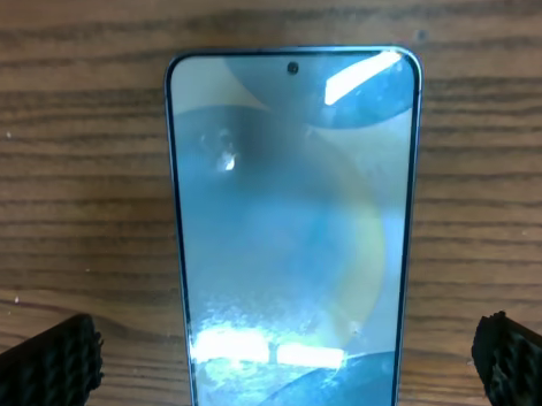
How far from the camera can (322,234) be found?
0.120m

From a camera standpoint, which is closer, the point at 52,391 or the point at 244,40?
the point at 52,391

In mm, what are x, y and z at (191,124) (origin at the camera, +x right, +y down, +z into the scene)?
(-23, -23, 112)

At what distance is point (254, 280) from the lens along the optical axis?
0.123m

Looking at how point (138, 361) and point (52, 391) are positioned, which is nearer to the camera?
point (52, 391)

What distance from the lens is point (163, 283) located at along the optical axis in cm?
13.3

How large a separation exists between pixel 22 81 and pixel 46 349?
86mm

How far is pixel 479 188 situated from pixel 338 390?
0.087m

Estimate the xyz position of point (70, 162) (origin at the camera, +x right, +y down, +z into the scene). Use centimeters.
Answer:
(-6.5, -1.3, 12.4)

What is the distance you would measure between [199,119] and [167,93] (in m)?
0.012

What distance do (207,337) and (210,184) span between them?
0.054m

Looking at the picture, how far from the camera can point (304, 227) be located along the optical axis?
119 mm

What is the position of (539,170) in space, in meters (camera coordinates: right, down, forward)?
(0.091, -0.011, 0.123)

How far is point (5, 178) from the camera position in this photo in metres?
0.125

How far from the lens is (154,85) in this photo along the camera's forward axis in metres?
0.118

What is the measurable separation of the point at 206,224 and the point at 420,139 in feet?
0.245

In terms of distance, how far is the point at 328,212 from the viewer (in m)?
0.118

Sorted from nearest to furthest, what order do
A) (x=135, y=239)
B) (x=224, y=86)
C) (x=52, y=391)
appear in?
(x=52, y=391), (x=224, y=86), (x=135, y=239)

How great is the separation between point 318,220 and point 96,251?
77 millimetres

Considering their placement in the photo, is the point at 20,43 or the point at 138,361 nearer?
the point at 20,43

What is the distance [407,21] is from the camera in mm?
113

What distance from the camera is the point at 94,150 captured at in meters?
0.122

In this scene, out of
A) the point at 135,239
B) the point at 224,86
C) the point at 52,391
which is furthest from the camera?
the point at 135,239
